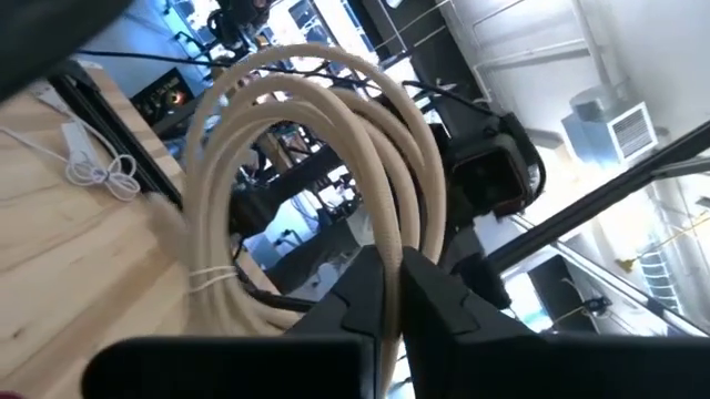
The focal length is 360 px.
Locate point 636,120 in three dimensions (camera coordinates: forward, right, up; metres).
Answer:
(2.586, 2.028, 0.604)

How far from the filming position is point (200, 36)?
4.105 m

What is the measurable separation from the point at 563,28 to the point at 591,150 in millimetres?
1085

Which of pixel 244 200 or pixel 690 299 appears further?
pixel 690 299

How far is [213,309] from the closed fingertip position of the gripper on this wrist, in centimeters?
7.5

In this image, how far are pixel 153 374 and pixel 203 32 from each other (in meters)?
4.842

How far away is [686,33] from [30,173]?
122.60 inches

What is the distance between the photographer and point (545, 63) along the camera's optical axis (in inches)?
136.90

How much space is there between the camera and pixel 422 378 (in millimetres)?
76

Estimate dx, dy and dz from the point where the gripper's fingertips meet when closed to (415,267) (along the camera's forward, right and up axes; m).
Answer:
(-0.021, 0.004, 0.003)

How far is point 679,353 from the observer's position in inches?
1.38

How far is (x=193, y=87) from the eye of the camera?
2.343 m

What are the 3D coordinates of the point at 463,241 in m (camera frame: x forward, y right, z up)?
(0.263, 0.077, -0.028)

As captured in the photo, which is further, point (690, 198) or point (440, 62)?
point (440, 62)

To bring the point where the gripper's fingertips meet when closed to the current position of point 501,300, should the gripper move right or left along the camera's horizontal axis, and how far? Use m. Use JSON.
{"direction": "right", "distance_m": 0.102}

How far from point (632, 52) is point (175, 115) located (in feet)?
9.982

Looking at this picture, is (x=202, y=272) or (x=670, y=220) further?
(x=670, y=220)

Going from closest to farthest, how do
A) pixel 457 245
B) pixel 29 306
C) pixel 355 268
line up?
pixel 355 268
pixel 457 245
pixel 29 306

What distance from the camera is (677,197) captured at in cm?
283.6

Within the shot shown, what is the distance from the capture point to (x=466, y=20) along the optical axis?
435.3 cm

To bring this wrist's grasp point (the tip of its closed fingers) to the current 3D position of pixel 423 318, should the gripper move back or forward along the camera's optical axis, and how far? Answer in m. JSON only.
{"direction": "back", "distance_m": 0.036}

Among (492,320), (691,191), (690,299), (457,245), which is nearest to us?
(492,320)

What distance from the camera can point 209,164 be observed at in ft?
0.449

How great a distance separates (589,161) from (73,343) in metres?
3.526

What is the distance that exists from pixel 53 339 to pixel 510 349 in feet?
1.560

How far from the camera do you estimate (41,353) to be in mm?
346

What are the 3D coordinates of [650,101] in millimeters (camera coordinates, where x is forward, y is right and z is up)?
(2616, 2158, 750)
